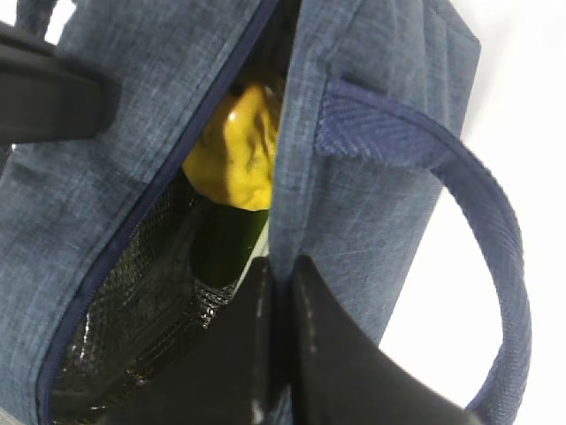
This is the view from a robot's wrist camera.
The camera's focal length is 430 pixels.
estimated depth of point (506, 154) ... 26.8 centimetres
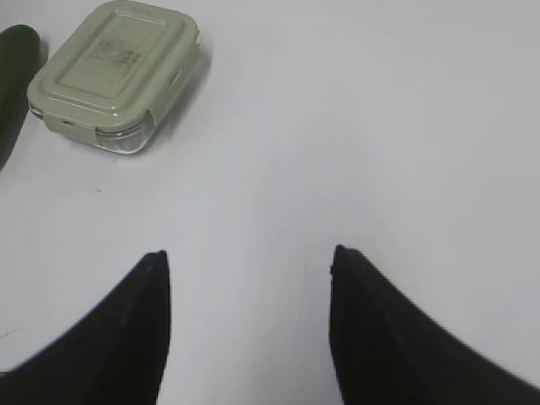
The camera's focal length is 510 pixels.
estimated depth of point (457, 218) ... 39.9 centimetres
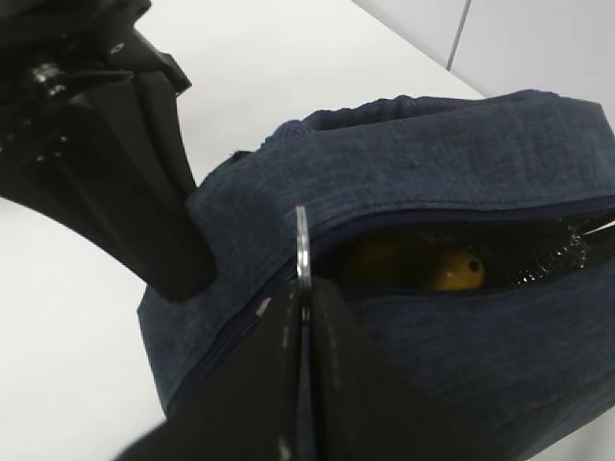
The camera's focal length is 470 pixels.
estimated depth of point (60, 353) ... 35.0 centimetres
